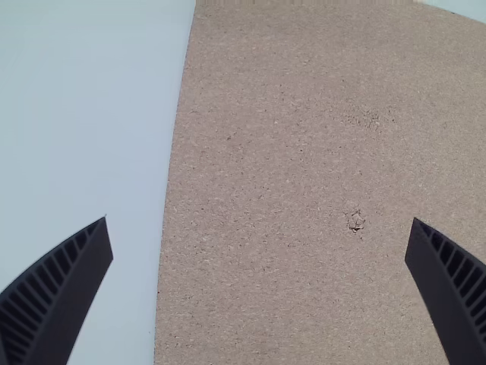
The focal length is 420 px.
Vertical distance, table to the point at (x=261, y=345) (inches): 0.0
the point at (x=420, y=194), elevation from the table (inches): 0.0
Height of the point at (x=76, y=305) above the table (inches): 5.9
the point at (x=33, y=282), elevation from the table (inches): 6.5
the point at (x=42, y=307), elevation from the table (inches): 6.5
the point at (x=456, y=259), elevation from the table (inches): 6.1
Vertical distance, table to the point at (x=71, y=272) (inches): 6.0
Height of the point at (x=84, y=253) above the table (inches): 5.7
